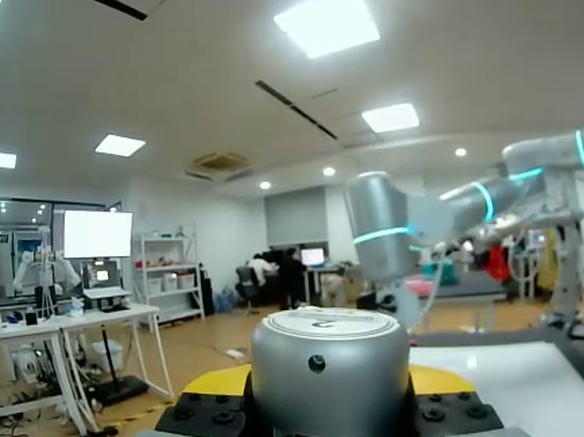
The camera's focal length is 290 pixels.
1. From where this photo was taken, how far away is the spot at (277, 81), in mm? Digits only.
2486
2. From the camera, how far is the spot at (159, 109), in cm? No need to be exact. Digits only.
267
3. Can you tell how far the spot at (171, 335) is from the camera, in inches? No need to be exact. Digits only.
141
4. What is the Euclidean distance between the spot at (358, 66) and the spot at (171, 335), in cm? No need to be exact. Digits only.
399
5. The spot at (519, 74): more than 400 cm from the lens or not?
no
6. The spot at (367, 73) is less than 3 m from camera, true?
yes
